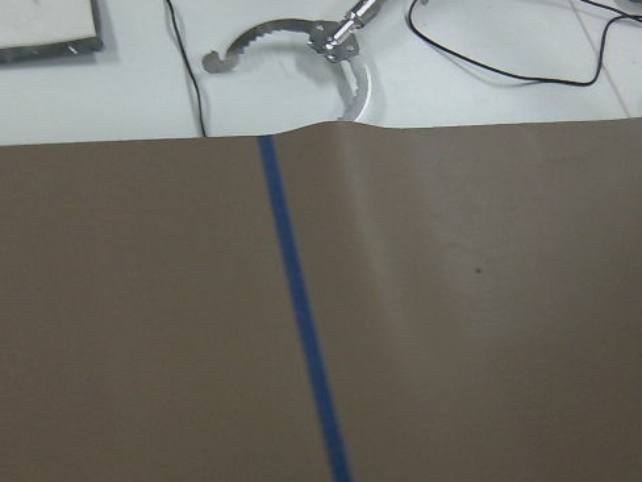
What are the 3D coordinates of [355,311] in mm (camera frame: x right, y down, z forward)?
(21, 42, 365)

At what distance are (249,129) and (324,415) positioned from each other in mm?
296

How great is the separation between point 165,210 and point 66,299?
78mm

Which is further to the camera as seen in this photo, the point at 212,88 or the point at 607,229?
the point at 212,88

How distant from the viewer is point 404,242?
1.291ft

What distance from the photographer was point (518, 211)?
1.381 feet

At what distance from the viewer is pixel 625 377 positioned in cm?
37.2

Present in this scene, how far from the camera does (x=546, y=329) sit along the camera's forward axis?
380 millimetres

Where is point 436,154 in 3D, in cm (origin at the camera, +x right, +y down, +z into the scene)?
(8.1, -6.0, 43.3)

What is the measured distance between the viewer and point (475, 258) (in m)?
0.397

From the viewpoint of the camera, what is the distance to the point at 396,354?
0.355 m

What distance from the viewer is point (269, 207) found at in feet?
1.279

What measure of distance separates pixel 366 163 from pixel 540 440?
20.5cm

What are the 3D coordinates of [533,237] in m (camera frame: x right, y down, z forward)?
(0.143, -0.002, 0.413)

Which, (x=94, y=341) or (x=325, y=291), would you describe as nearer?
(x=94, y=341)

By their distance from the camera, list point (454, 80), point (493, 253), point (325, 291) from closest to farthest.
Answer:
point (325, 291) < point (493, 253) < point (454, 80)

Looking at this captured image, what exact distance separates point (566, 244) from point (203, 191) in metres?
0.244

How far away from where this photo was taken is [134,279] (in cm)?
35.2

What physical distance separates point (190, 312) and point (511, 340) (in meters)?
0.194

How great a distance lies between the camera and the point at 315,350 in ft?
1.145

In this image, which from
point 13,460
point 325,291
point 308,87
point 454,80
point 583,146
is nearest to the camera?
point 13,460

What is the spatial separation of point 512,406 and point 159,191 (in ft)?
0.814

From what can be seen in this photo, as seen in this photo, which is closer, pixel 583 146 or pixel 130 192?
pixel 130 192
